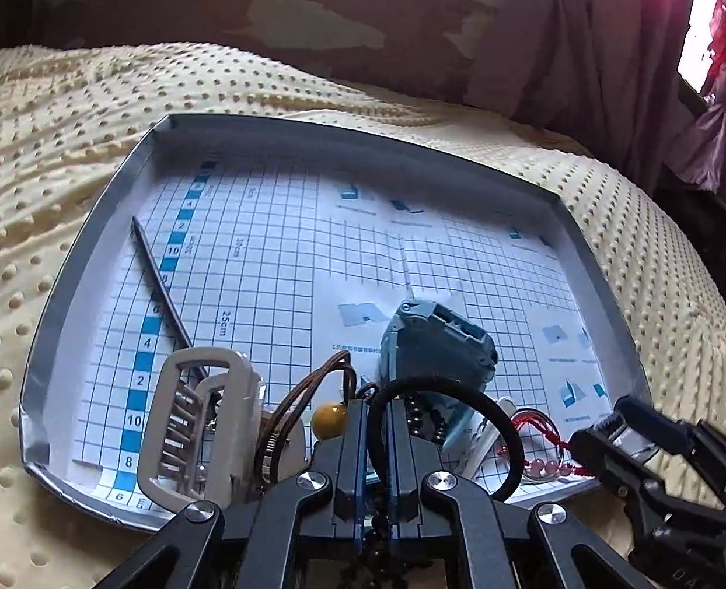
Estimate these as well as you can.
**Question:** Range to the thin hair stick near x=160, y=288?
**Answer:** 16.8 cm

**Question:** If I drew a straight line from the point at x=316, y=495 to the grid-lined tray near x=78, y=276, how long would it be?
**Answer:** 15.7 cm

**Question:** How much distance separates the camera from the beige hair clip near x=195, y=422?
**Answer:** 11.5 cm

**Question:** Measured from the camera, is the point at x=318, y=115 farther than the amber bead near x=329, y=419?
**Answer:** yes

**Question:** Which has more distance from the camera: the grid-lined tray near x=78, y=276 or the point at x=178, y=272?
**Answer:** the point at x=178, y=272

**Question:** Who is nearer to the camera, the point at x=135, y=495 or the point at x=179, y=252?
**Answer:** the point at x=135, y=495

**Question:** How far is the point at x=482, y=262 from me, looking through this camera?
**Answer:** 25.0 cm

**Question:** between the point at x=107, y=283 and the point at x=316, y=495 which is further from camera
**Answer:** the point at x=107, y=283

